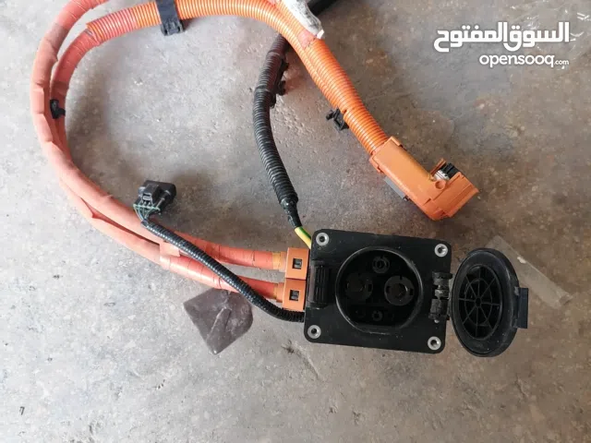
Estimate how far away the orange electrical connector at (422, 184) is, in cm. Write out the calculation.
Opposite edges: (382, 144), (461, 208)
True size: about 9.9 cm
Size in the image = sqrt((461 - 382)^2 + (208 - 144)^2) = 102 px
Focal length: about 610 px
Distance from the camera = focal length * true size / size in the image = 610 * 9.9 / 102 = 59.2 cm
